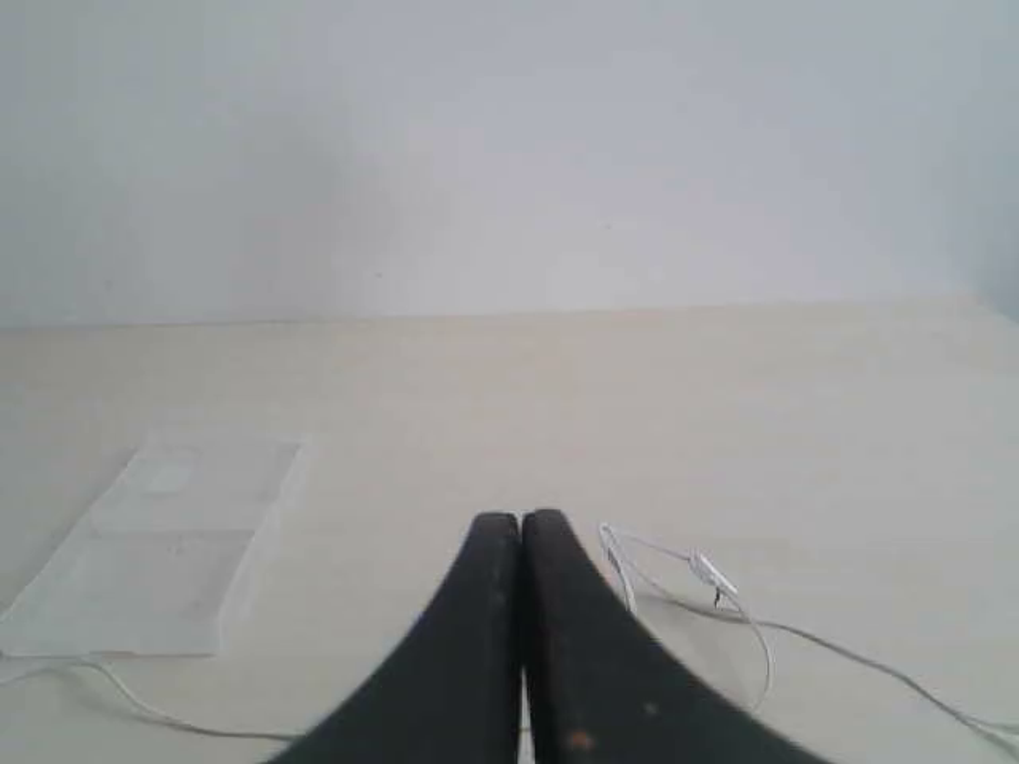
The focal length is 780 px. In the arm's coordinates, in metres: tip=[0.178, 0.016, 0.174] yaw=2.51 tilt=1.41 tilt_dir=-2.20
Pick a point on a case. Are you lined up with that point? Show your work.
Case: pixel (161, 543)
Going straight down, the gripper lands: below the picture
Offset right in the picture ≈ -0.196 m
Offset up in the picture ≈ 0.247 m
Picture right, in the arm's axes = (cos(yaw), sin(yaw)) = (cos(2.51), sin(2.51)) = (-0.807, 0.590)
Picture up, in the arm's axes = (-sin(yaw), cos(yaw)) = (-0.590, -0.807)
Move = offset right * picture right + offset up * picture up = -0.196 * (-0.807, 0.590) + 0.247 * (-0.590, -0.807) = (0.012, -0.315) m
Target = tip + move = (0.178, 0.016) + (0.012, -0.315) = (0.190, -0.299) m
Distance to move = sqrt(0.012^2 + (-0.315)^2) = 0.315 m
Lined up (within 0.02 m)? 0.315 >= 0.02, so no
